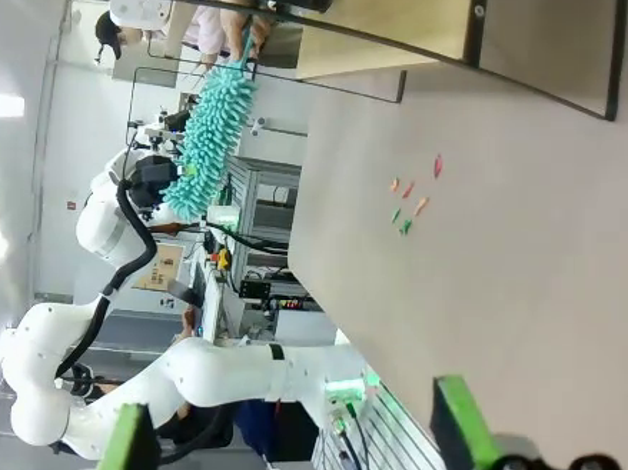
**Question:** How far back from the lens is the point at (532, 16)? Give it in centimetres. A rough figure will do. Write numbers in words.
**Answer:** Fifty-two centimetres

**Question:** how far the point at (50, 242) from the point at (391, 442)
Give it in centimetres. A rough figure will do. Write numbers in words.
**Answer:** Five hundred fifteen centimetres

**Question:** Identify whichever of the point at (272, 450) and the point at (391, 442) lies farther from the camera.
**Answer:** The point at (272, 450)

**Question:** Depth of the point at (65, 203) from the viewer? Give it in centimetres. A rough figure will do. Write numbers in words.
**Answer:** Five hundred eleven centimetres

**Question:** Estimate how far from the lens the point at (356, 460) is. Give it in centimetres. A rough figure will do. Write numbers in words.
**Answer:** Ninety-nine centimetres

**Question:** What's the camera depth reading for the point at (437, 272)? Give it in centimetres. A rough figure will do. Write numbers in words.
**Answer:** Seventy-two centimetres

